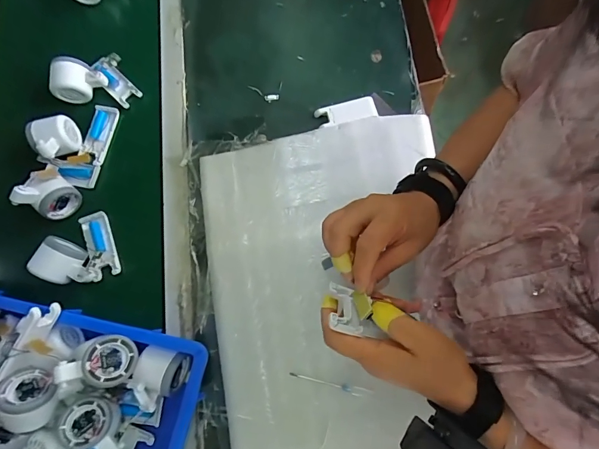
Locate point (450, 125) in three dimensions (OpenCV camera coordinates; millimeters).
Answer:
(565, -369, 1311)

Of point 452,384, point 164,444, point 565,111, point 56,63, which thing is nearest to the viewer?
point 565,111

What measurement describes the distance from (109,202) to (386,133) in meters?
0.568

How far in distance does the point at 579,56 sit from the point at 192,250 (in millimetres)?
511

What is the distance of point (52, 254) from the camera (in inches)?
21.19

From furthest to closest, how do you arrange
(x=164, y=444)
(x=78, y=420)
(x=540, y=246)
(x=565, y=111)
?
(x=164, y=444) → (x=78, y=420) → (x=540, y=246) → (x=565, y=111)

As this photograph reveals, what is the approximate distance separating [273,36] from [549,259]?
24.34 inches

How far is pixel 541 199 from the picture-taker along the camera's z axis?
25.3cm

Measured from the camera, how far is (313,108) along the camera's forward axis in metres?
0.612

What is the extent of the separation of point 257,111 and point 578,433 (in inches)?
22.87

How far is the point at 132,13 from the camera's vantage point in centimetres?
71.9

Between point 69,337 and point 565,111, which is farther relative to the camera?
point 69,337

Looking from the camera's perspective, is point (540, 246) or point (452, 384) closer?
point (540, 246)

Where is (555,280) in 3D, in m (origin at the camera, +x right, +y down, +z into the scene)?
(0.176, 0.038, 0.236)

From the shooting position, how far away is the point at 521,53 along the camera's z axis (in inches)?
14.16

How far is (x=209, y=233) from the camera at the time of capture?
56.7cm

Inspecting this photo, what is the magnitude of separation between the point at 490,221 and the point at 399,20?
0.520m

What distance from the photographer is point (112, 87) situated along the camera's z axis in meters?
0.650

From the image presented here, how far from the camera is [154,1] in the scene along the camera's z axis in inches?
28.28

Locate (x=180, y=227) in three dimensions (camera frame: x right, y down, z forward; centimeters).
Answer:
(-18.5, 0.5, 58.5)

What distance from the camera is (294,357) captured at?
52.0 centimetres

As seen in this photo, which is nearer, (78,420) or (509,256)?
(509,256)

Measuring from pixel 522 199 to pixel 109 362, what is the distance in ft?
1.557
